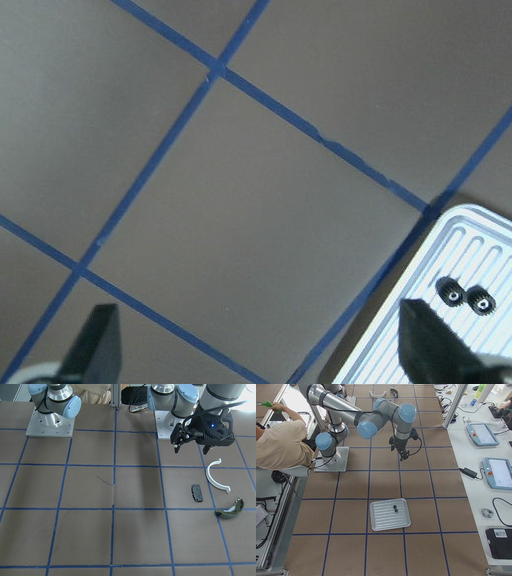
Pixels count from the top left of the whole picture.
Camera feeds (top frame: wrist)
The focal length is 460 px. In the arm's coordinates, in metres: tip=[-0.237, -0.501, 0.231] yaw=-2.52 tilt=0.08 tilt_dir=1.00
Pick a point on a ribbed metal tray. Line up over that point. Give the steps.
Ribbed metal tray: pixel (497, 251)
Where the gripper would land: (257, 174)
Error right in the image: about 0.203 m
Error up in the image: about -0.068 m
Image right, in the arm's axes = (cos(yaw), sin(yaw)) = (cos(-2.52), sin(-2.52)) = (-0.813, -0.582)
Image up, in the arm's axes = (-sin(yaw), cos(yaw)) = (0.582, -0.813)
Move = error right * image right + error up * image up = 0.203 * (-0.813, -0.582) + (-0.068) * (0.582, -0.813) = (-0.205, -0.063) m
Goal = tip + move = (-0.237, -0.501) + (-0.205, -0.063) = (-0.442, -0.564) m
Distance to move = sqrt((-0.205)^2 + (-0.063)^2) = 0.214 m
Lined up already (within 0.02 m)? 0.214 >= 0.02, so no
